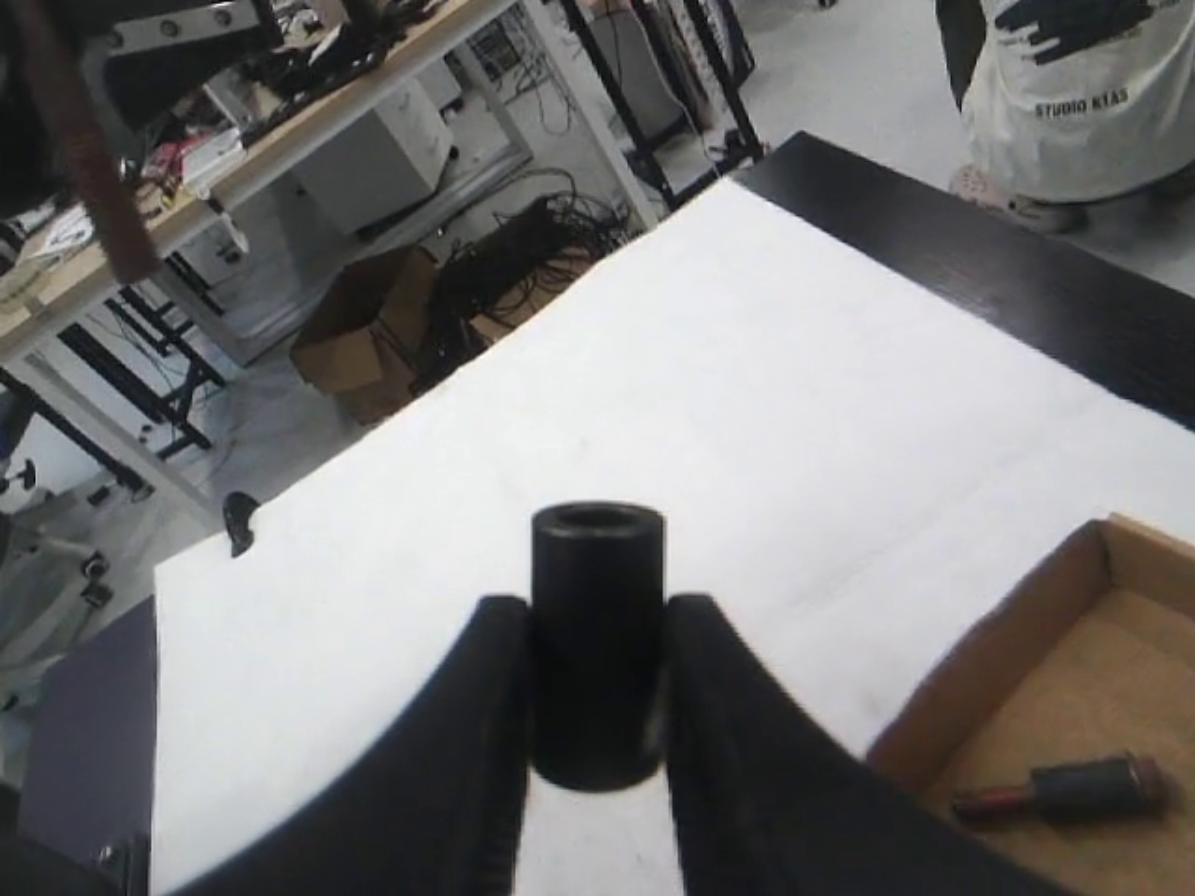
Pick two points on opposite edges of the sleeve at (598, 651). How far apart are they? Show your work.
Physical size ~ 3.5 cm
Edge pixels: (598, 503), (598, 792)
Apparent size = 792 - 503 = 289 px
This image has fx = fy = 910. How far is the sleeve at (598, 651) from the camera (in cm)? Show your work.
Depth = focal length * physical size / apparent size = 910 * 3.5 / 289 = 11.0 cm
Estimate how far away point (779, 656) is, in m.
0.449
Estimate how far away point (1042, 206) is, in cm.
165.5
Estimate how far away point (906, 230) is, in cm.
63.4
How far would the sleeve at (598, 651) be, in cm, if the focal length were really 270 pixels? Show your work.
Depth = focal length * physical size / apparent size = 270 * 3.5 / 289 = 3.3 cm
